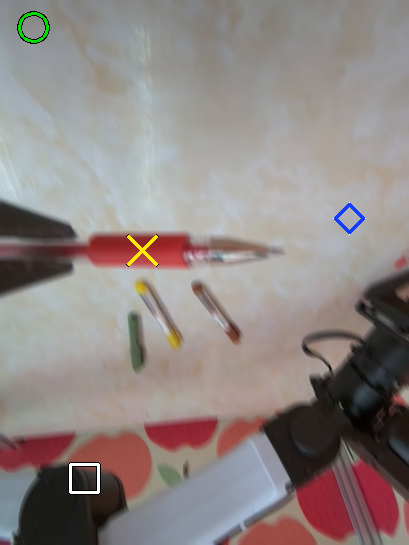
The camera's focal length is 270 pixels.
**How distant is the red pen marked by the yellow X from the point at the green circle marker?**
5.8 inches

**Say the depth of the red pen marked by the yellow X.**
3.2 inches

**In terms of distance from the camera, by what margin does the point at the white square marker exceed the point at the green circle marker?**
7.3 inches

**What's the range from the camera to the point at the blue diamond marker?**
10.2 inches

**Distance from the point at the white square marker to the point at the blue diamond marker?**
14.7 inches

